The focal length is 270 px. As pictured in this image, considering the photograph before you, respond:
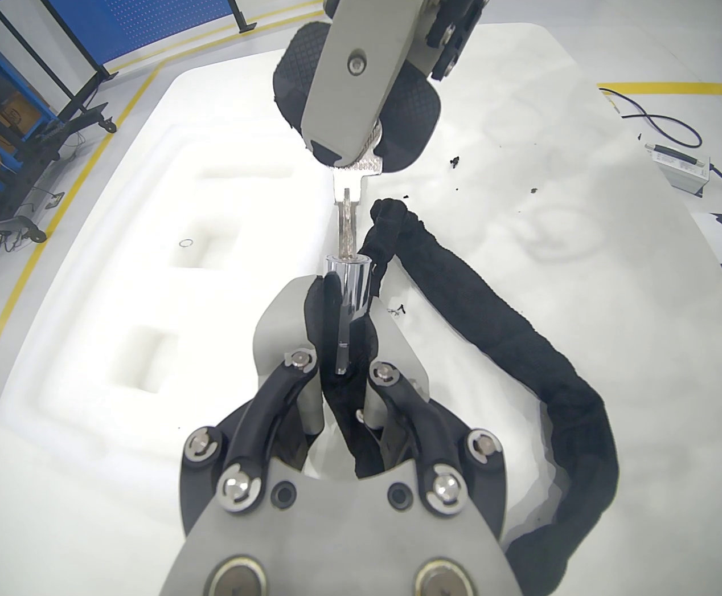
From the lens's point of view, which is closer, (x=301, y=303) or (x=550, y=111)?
(x=301, y=303)

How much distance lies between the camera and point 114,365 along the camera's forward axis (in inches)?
6.41

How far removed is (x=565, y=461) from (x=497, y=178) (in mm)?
224

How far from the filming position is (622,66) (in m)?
1.275

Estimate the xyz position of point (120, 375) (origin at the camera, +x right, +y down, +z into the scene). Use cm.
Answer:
(-15.7, 5.1, 16.3)

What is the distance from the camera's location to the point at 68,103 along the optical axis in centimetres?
207.8

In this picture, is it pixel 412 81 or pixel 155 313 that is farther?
pixel 155 313

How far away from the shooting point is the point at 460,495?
0.056 m

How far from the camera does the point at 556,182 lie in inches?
9.49

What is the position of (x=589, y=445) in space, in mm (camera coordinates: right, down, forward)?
(112, 72, 130)

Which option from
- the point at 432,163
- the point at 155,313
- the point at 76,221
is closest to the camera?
the point at 155,313

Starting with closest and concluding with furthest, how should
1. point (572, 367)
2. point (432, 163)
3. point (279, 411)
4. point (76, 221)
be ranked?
point (279, 411) → point (572, 367) → point (432, 163) → point (76, 221)

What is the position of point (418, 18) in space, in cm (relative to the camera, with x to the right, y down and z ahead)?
(1.5, -7.3, 6.8)

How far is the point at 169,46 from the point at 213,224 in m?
3.560

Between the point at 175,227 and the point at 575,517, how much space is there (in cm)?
31.5

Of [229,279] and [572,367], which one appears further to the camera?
[229,279]

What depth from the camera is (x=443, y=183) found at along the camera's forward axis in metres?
0.254

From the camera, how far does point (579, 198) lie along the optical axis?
230 mm

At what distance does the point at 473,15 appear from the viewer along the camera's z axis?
0.305ft

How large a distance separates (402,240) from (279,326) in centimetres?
14.0

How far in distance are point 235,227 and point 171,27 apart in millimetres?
3448

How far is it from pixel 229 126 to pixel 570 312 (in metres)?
0.338

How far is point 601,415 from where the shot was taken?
0.444ft
